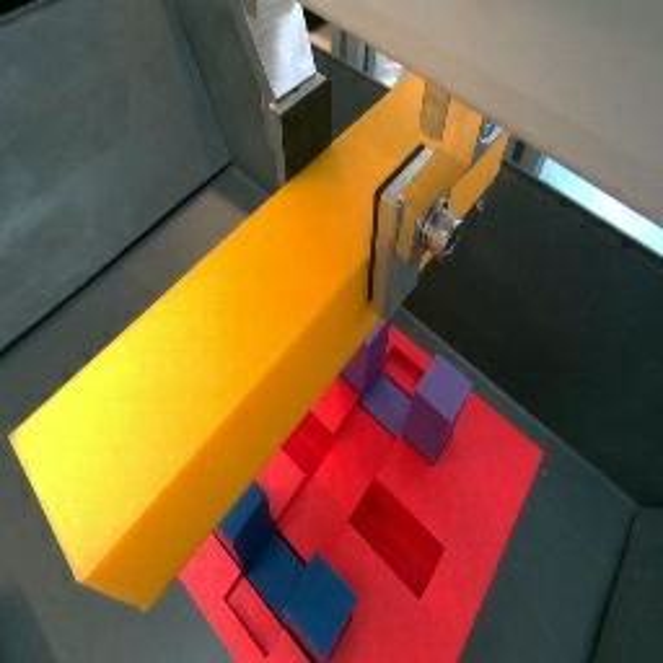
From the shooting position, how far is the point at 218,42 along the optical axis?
453mm

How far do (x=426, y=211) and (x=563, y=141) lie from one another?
0.048 metres

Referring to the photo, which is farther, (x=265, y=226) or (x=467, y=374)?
(x=467, y=374)

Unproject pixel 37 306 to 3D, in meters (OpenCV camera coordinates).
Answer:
(-0.307, -0.020, 0.428)

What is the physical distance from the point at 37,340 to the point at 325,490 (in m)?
0.335

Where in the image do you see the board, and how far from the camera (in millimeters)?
[477, 506], 298 millimeters

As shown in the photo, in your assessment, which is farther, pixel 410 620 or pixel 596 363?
pixel 596 363

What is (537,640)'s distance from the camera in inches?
12.12

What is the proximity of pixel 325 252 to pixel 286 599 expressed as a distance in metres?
0.224

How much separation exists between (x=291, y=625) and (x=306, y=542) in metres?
0.064

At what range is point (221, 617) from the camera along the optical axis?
264 mm

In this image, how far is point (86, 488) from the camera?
3.44 inches

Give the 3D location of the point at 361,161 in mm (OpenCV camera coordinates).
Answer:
(13, -44, 140)

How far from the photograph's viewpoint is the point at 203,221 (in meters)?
0.502

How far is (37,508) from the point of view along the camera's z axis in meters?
0.347

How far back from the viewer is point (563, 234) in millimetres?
306

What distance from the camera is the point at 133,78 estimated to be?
0.480m

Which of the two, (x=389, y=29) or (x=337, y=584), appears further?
(x=337, y=584)
